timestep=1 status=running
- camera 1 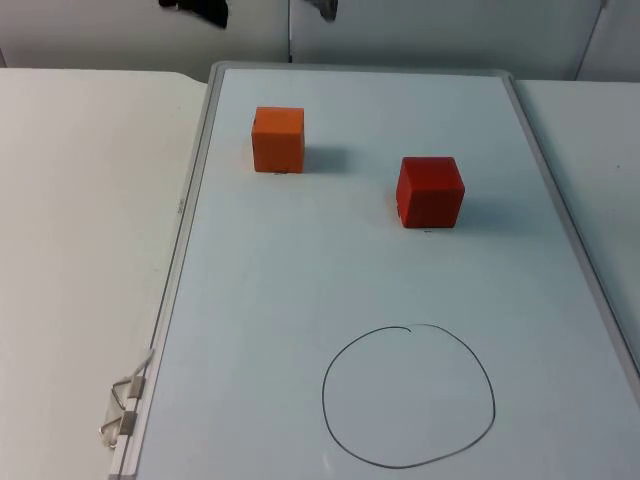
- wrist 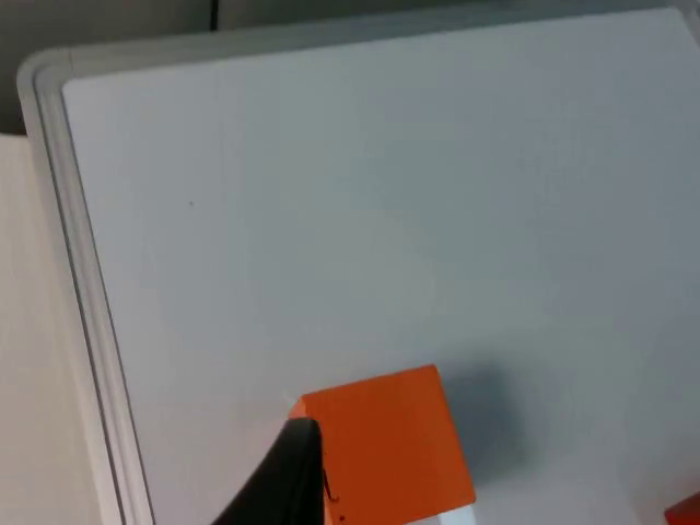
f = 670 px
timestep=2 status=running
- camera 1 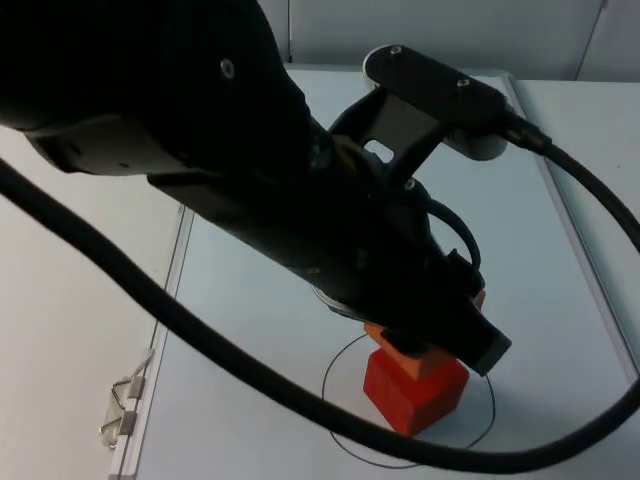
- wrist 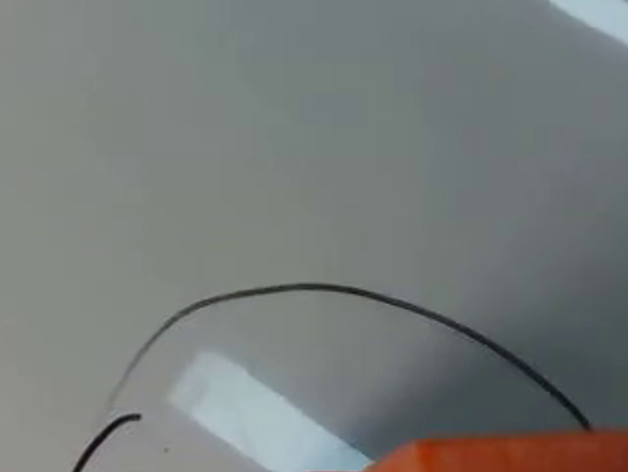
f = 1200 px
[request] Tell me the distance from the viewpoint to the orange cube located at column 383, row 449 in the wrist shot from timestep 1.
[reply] 24 centimetres
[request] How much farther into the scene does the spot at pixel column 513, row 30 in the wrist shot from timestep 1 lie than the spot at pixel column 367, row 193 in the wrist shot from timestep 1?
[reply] 7 centimetres
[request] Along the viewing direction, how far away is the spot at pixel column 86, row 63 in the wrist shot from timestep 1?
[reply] 34 centimetres
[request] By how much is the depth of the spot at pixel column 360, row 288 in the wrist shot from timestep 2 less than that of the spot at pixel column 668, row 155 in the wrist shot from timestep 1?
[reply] 13 centimetres
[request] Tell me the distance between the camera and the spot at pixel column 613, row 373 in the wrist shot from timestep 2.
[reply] 26 centimetres
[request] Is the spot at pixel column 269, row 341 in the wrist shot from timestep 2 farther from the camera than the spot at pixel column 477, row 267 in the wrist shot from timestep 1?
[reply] no
